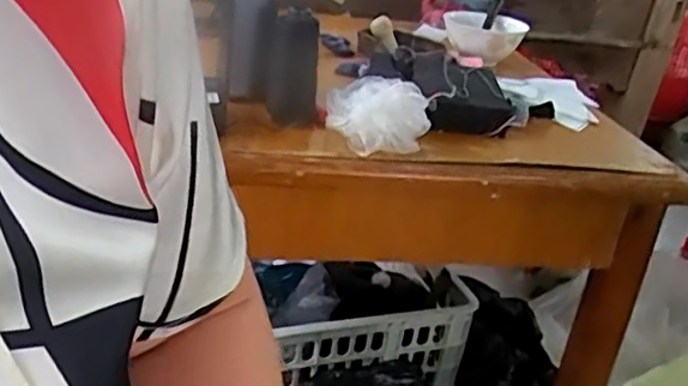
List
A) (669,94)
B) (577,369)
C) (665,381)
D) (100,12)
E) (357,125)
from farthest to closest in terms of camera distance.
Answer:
(669,94), (665,381), (577,369), (357,125), (100,12)

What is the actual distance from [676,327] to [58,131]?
136.4 cm

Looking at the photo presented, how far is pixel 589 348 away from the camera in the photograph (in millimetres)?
833

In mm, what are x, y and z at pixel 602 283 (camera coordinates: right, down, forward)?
(293, 103, 801)

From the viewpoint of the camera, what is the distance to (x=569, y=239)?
2.332ft

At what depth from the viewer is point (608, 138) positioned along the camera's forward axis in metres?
0.849

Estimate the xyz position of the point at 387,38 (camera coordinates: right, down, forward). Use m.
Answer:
(0.051, -0.179, 0.821)

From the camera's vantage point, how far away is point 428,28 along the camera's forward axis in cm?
119.7

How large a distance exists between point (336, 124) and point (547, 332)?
793 millimetres

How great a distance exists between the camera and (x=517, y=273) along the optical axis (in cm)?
164.2

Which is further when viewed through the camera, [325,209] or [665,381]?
[665,381]

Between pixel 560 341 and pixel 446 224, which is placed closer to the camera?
pixel 446 224

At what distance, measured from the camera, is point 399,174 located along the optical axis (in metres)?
0.671

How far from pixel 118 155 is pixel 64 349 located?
63mm

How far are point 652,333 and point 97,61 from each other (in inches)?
52.59

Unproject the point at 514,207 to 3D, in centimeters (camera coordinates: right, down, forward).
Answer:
(16.7, 1.5, 69.0)

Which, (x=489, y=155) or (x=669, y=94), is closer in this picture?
(x=489, y=155)

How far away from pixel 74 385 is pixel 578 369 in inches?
29.01

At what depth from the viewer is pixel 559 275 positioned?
143.0 cm

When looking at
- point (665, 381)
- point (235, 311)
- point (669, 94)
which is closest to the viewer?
point (235, 311)

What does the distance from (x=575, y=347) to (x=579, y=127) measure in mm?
261

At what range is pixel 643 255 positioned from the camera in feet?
2.547

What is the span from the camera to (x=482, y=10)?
112.8cm
